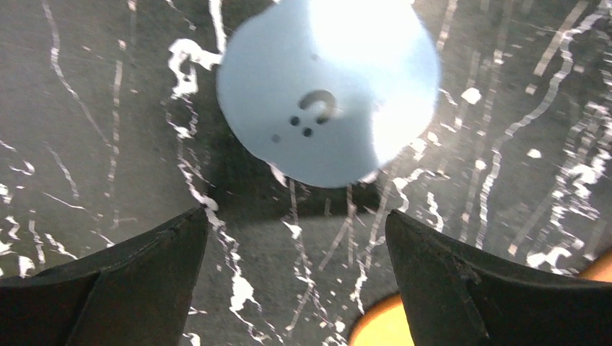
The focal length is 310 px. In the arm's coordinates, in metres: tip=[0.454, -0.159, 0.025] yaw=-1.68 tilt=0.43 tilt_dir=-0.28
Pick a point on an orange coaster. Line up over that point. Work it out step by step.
Orange coaster: pixel (381, 328)
Where the gripper would land: (294, 207)
Error right in the image ≈ 0.053 m
Error up in the image ≈ -0.087 m
Image right, in the arm's axes = (cos(yaw), sin(yaw)) = (cos(-1.68), sin(-1.68)) = (-0.109, -0.994)
Image up, in the arm's axes = (-sin(yaw), cos(yaw)) = (0.994, -0.109)
Move = error right × image right + error up × image up = 0.053 × (-0.109, -0.994) + (-0.087) × (0.994, -0.109) = (-0.092, -0.043) m
Goal = tip + move = (0.454, -0.159) + (-0.092, -0.043) = (0.362, -0.202) m
Length of the move = √((-0.092)² + (-0.043)²) = 0.102 m
Lined up to begin with (within 0.02 m)? 0.102 ≥ 0.02, so no
